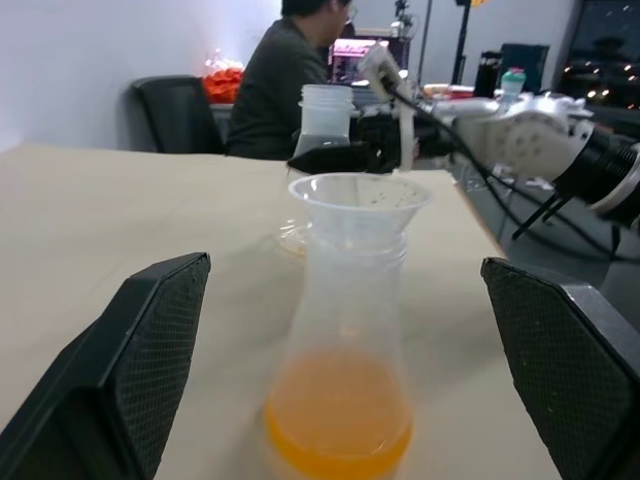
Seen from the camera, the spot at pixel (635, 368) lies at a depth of 58 mm.
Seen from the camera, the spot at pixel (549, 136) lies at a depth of 322 mm.
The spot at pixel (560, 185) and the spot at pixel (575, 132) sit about 45 mm from each other.
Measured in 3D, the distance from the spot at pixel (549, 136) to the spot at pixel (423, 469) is 266 mm.
